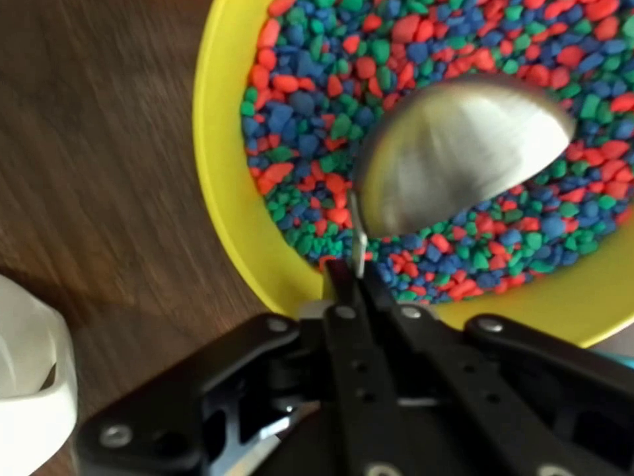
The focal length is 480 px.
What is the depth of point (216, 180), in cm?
15.3
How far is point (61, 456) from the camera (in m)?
0.079
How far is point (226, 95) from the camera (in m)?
0.153
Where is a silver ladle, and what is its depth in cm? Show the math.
Location: (458, 155)
Edges: (408, 96), (471, 207)
Span in pixels = sqrt((471 - 408)^2 + (207 - 96)^2) = 128 px
True span ≈ 3.5 cm
Depth = focal length * true span / span in pixels = 480 * 3.5 / 128 = 13.1 cm
